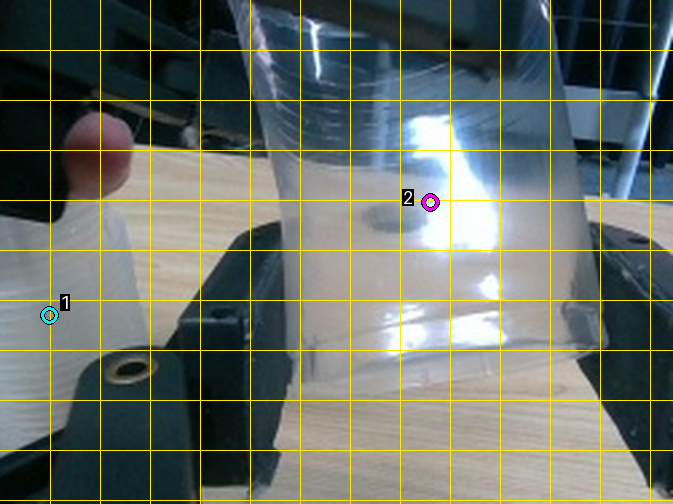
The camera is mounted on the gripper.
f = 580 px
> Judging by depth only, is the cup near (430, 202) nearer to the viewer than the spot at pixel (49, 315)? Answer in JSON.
{"result": true}
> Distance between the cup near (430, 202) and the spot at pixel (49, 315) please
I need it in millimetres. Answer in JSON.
{"result_mm": 175}
